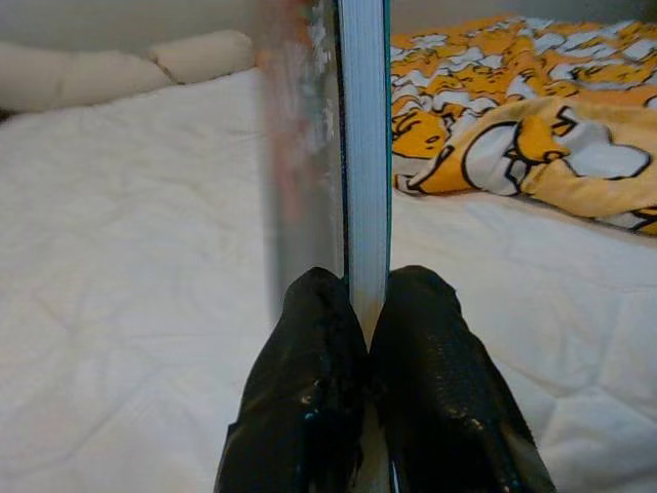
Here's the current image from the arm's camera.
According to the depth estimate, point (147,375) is thirty-three centimetres from the camera.
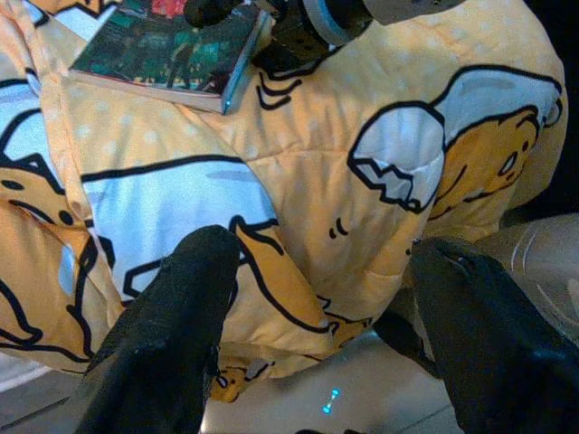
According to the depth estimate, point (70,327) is twenty-nine centimetres from the camera.
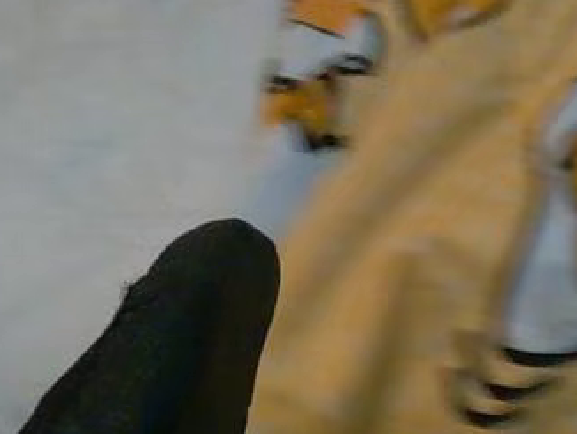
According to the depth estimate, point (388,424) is twenty-eight centimetres from the camera.
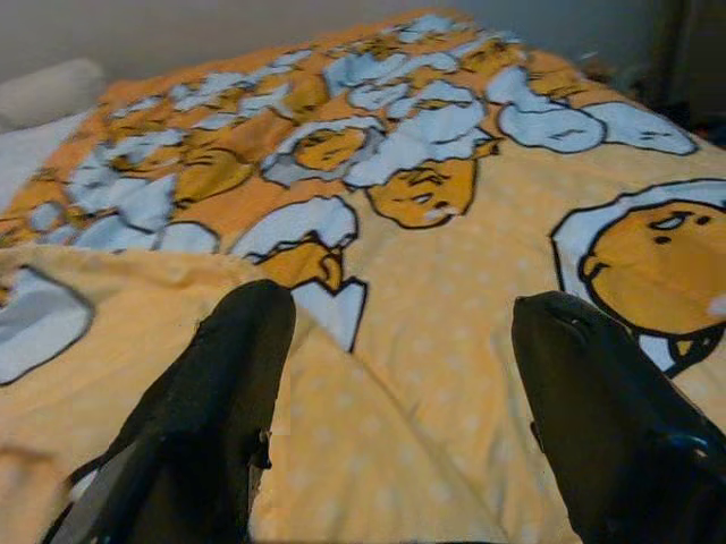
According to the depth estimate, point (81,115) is one hundred twelve centimetres from the camera.
